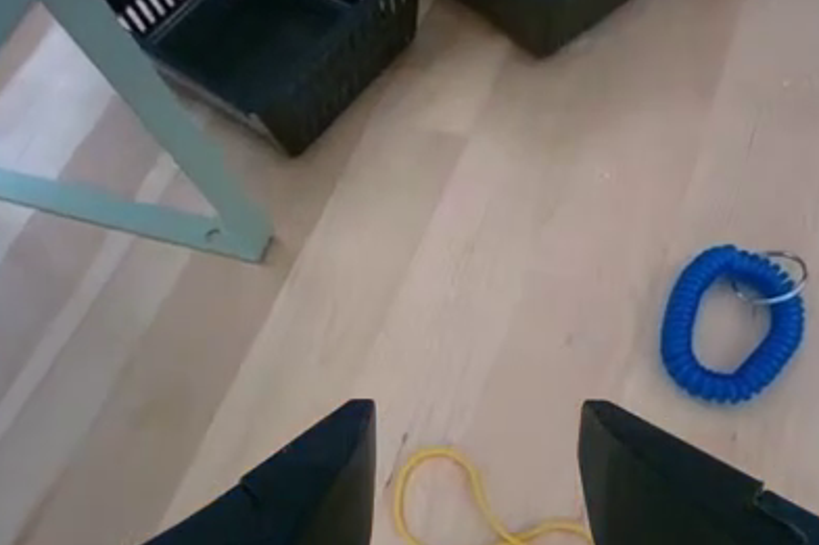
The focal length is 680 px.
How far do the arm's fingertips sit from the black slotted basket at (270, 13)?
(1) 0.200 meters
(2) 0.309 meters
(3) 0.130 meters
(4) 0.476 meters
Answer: 2
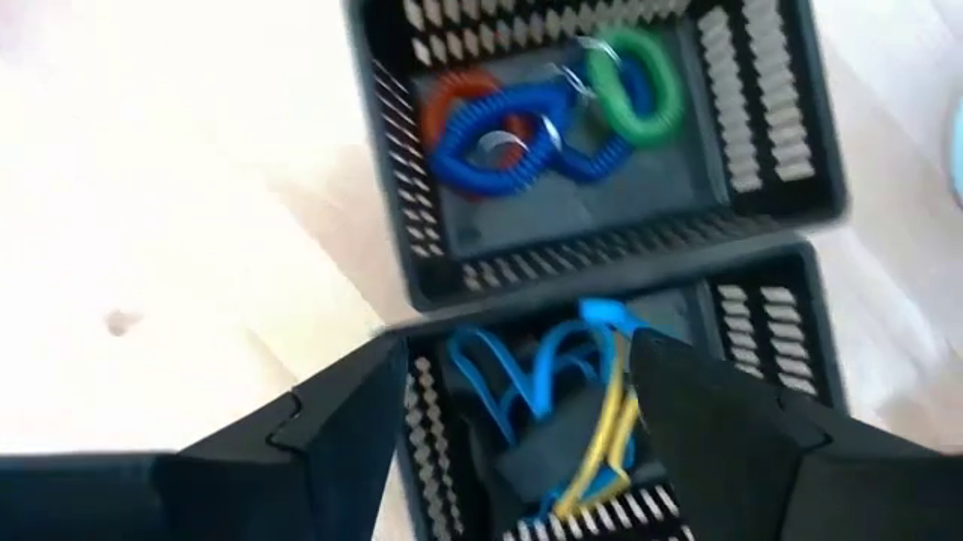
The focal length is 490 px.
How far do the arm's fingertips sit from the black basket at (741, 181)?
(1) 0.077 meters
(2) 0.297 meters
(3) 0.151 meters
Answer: 3
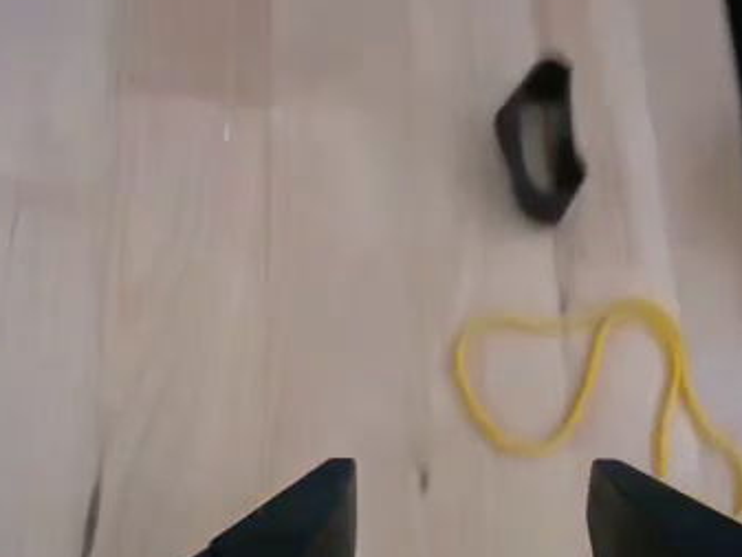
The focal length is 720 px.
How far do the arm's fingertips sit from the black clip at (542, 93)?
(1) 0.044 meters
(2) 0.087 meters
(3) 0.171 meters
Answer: 3
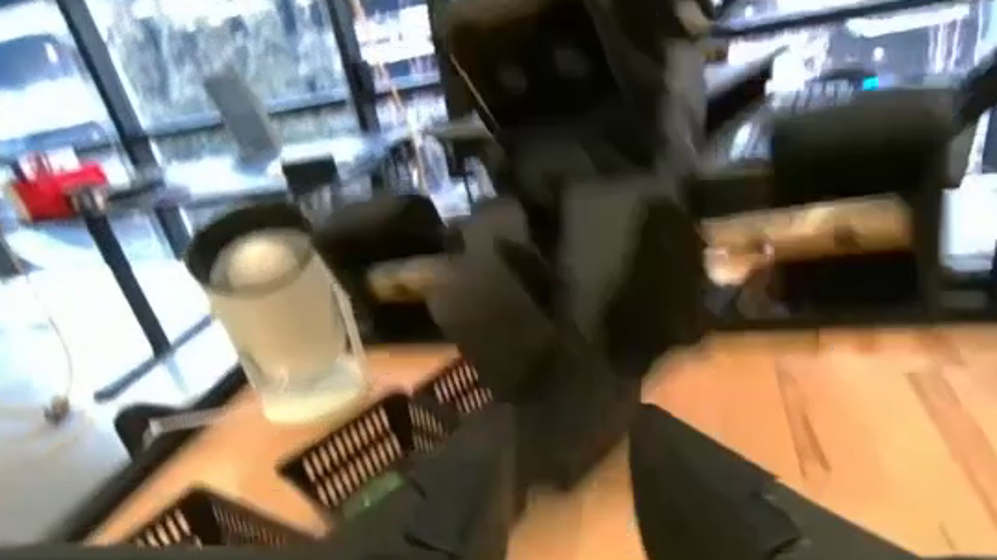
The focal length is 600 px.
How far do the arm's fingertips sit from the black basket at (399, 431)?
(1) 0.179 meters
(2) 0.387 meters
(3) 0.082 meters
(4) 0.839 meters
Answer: 2
